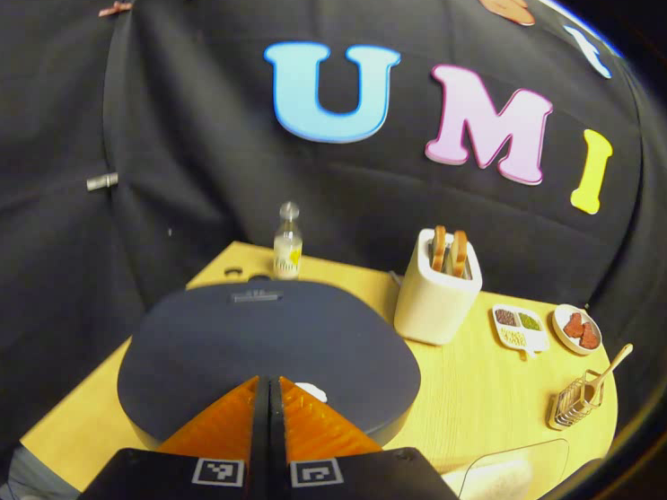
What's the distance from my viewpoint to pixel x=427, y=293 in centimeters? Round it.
49 cm
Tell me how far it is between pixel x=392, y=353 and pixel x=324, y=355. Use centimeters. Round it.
5 cm
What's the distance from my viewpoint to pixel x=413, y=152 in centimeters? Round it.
68 cm
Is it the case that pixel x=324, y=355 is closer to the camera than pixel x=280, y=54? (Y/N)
Y
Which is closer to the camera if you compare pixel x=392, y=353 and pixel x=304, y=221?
pixel x=392, y=353
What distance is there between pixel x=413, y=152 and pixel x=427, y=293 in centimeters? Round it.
41 cm
